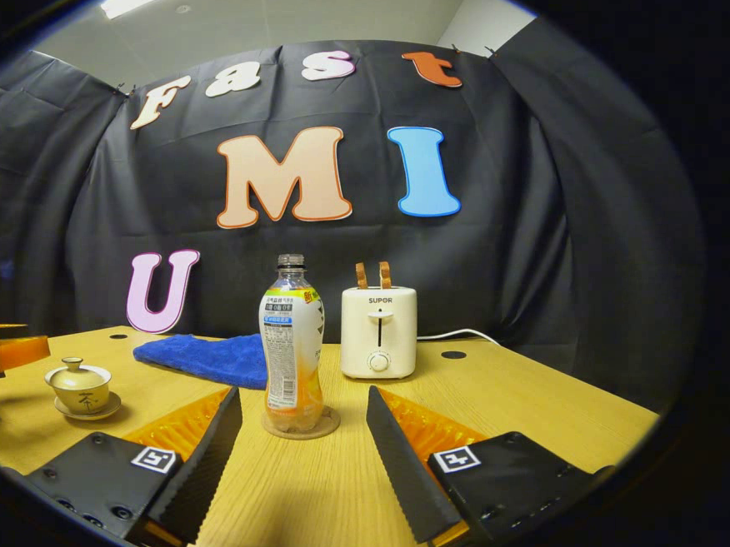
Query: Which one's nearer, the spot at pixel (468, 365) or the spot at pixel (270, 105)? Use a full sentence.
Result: Weighing the spot at pixel (468, 365) against the spot at pixel (270, 105) for camera distance, the nearer is the spot at pixel (468, 365).
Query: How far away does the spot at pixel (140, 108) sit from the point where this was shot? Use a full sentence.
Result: The estimated depth of the spot at pixel (140, 108) from the camera is 70.8 centimetres.
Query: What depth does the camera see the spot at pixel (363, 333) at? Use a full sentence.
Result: Measured from the camera, the spot at pixel (363, 333) is 40.8 centimetres away.
